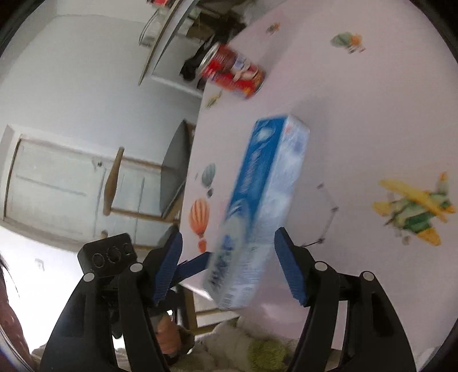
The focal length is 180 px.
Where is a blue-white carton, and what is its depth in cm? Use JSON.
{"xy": [258, 207], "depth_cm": 13.7}
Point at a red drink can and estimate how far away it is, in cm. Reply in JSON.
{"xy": [223, 66], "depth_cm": 19.8}
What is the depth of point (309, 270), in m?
0.071
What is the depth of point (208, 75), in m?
0.217
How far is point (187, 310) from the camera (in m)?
0.409
